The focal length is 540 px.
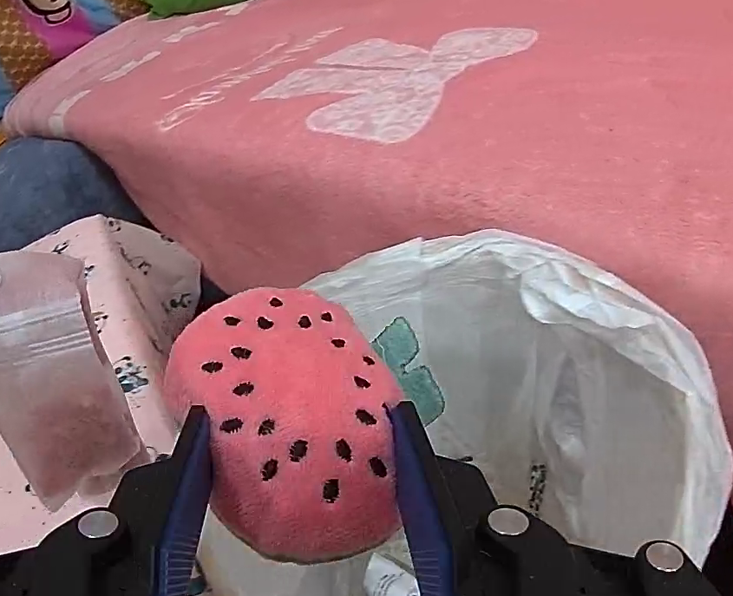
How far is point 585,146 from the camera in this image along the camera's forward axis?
0.340 meters

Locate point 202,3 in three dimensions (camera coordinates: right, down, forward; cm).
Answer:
(-36.4, -68.8, 107.5)

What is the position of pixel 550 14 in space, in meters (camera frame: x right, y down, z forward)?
(0.226, -0.330, 0.547)

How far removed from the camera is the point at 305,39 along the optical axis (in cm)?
66.0

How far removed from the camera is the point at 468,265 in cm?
31.9

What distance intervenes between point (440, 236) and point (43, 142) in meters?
0.821

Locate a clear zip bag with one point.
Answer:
(56, 392)

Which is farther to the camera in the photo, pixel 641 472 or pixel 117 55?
pixel 117 55

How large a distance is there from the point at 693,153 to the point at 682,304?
128mm

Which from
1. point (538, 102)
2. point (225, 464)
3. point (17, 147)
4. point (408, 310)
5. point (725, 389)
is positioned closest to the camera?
point (225, 464)

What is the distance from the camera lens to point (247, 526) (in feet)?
0.360

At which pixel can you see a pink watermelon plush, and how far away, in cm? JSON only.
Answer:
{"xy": [291, 427], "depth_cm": 11.5}

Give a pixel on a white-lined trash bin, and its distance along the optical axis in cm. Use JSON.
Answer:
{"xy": [629, 366], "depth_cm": 25.4}

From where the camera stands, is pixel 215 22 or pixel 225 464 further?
pixel 215 22

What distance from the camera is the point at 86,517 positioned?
0.072 m

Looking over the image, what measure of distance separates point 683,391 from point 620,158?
17.8 centimetres

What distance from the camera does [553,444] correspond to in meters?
0.353

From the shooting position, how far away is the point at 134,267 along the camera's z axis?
55.2 cm

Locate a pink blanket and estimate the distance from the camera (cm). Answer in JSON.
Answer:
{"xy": [646, 158], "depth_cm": 31.6}

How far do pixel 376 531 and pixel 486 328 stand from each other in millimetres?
243

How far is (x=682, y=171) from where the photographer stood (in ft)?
0.983
